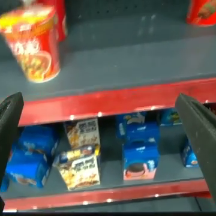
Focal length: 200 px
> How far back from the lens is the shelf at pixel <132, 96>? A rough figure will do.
Roughly 32 centimeters.
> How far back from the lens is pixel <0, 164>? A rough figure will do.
Roughly 9 centimeters.
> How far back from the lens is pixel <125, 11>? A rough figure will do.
Roughly 51 centimeters.
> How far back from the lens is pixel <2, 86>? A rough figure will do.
Roughly 34 centimeters.
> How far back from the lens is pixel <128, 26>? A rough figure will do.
Roughly 47 centimeters.
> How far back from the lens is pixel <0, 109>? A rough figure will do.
Roughly 10 centimeters.
